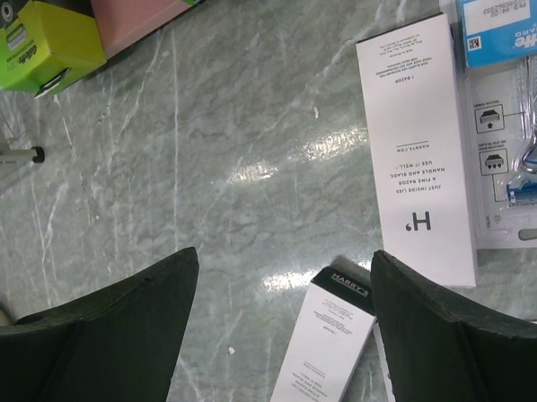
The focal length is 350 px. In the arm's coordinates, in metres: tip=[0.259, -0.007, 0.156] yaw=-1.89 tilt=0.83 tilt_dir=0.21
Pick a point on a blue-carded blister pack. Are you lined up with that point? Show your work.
Blue-carded blister pack: pixel (504, 30)
Where the gripper would land if lowered vertically: (380, 206)
Offset right in the image: about 0.074 m
Offset up in the image: about 0.111 m
Image right, in the arm's axes = (cos(yaw), sin(yaw)) = (cos(-1.89), sin(-1.89)) = (-0.314, -0.949)
Image up, in the arm's axes = (-sin(yaw), cos(yaw)) = (0.949, -0.314)
Move = offset right * image right + offset up * image up = 0.074 * (-0.314, -0.949) + 0.111 * (0.949, -0.314) = (0.082, -0.105) m
Target = tip + move = (0.259, -0.007) + (0.082, -0.105) = (0.341, -0.112) m
Distance to move = sqrt(0.082^2 + (-0.105)^2) = 0.133 m
Lined up (within 0.02 m)? 0.133 >= 0.02, so no
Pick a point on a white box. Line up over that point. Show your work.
White box: pixel (336, 320)
Where the gripper would land if lowered vertically: (380, 206)
Offset right in the image: about -0.021 m
Offset up in the image: about -0.087 m
Image right, in the arm's axes = (cos(yaw), sin(yaw)) = (cos(-1.89), sin(-1.89)) = (-0.314, -0.949)
Image up, in the arm's axes = (-sin(yaw), cos(yaw)) = (0.949, -0.314)
Move = offset right * image right + offset up * image up = -0.021 * (-0.314, -0.949) + (-0.087) * (0.949, -0.314) = (-0.076, 0.047) m
Target = tip + move = (0.259, -0.007) + (-0.076, 0.047) = (0.183, 0.040) m
Distance to move = sqrt((-0.076)^2 + 0.047^2) = 0.089 m
Lined up before the move (within 0.02 m)? 0.089 >= 0.02, so no
